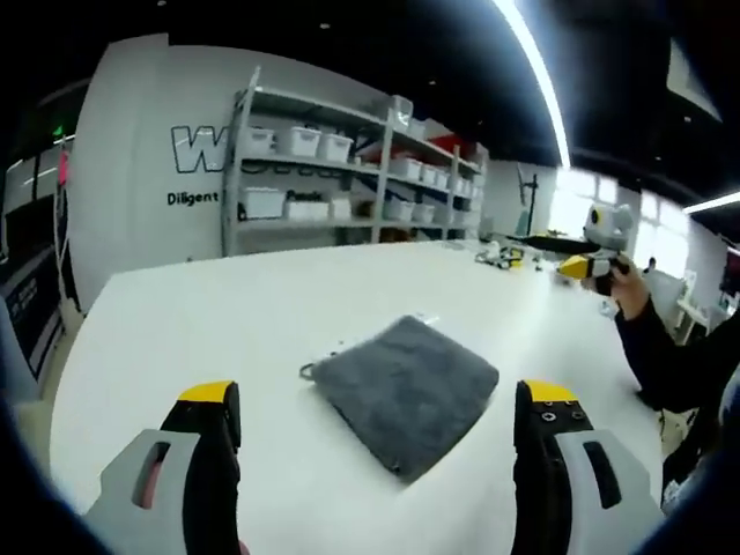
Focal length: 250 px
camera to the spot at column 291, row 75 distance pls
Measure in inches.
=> Looks like 75.0 inches.
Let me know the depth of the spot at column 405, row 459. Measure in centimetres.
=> The depth is 17.2 centimetres.
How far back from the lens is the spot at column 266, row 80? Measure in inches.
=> That's 69.2 inches.
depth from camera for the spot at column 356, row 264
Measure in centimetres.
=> Approximately 83.0 centimetres.
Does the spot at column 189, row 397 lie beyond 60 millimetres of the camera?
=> Yes
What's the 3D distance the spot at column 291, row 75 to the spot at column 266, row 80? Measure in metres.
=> Around 0.309 metres, point to point.
